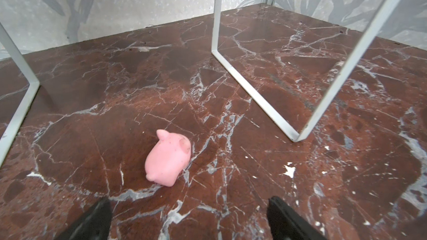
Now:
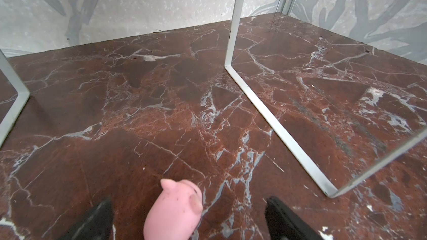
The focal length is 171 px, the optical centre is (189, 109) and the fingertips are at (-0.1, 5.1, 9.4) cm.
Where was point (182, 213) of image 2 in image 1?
[174, 151]
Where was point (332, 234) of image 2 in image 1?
[295, 166]
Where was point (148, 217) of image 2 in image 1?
[148, 157]
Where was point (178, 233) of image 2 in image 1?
[171, 164]
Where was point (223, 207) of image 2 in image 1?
[208, 154]
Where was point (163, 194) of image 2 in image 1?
[159, 141]
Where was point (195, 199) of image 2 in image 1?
[184, 141]
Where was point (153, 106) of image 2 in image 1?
[149, 87]
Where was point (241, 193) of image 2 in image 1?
[223, 144]
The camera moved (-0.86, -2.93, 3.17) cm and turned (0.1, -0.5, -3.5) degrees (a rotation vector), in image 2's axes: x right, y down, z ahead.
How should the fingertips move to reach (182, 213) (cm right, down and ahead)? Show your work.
In image 1: (174, 151)
Lens distortion: small
With the camera's turn undone = (174, 151) rotated by (-0.1, 0.5, 3.5) degrees = (173, 150)
Parallax in y = 150 - 213 = -63 px
Pixels from centre = 150 - 109 = 41 px
Depth = (focal length * move down - pixels from centre * move ahead) / parallax = (171 * (-2.93) - 41 * 3.17) / (-63) = (-501.03 - 129.97) / (-63) = -631 / (-63) = 10.0 cm
Right of the camera: about -0.4 cm
Down from the camera: about 5.7 cm
Offset = (right, down, depth) - fingertips = (-0.4, 5.7, 10.0) - (-0.1, 5.1, 9.4) = (-0.3, 0.6, 0.6) cm
Between the fingers? yes
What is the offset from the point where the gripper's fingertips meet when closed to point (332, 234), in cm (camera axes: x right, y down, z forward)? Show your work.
In image 1: (295, 166)
Lens distortion: small
With the camera's turn undone = (295, 166) rotated by (-0.1, 0.5, 3.5) degrees = (293, 173)
Parallax in y = 173 - 234 = -61 px
Pixels from centre = 173 - 109 = 64 px
Depth = (focal length * move down - pixels from centre * move ahead) / parallax = (171 * (-2.93) - 64 * 3.17) / (-61) = (-501.03 - 202.88) / (-61) = -703.91 / (-61) = 11.5 cm
Right of the camera: about 9.7 cm
Down from the camera: about 7.9 cm
Offset = (right, down, depth) - fingertips = (9.7, 7.9, 11.5) - (-0.1, 5.1, 9.4) = (9.8, 2.8, 2.1) cm
Between the fingers? no
